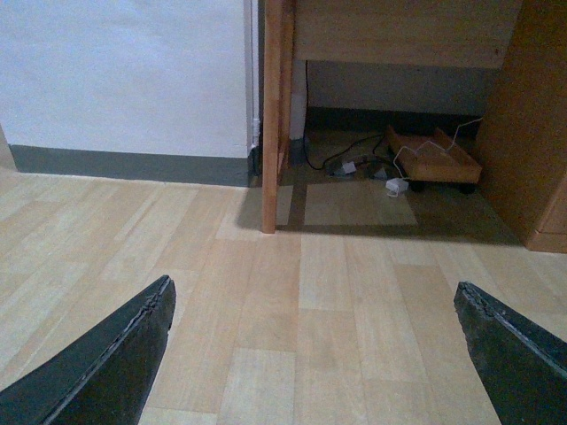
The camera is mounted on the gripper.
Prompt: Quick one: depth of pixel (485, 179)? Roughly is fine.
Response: 125 centimetres

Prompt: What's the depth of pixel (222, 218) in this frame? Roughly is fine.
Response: 110 centimetres

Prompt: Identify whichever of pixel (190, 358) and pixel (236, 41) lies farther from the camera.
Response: Pixel (236, 41)

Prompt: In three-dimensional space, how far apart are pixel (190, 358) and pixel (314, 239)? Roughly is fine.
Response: 49 centimetres

